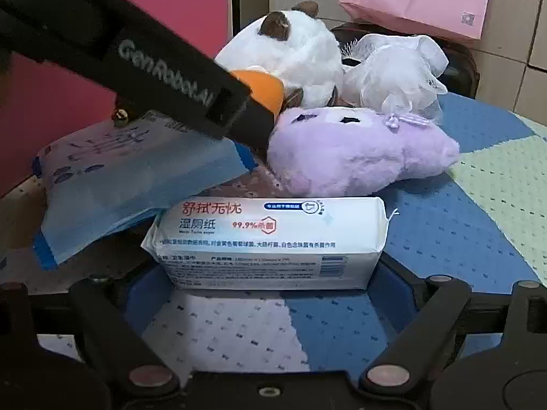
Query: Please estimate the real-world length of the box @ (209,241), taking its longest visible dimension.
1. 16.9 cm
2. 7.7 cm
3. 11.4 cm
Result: 2
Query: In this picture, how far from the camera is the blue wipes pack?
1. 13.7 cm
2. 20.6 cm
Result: 1
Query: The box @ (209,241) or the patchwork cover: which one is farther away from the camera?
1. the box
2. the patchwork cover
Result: 2
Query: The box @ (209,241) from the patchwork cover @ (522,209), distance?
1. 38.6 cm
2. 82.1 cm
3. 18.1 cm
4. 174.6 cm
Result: 3
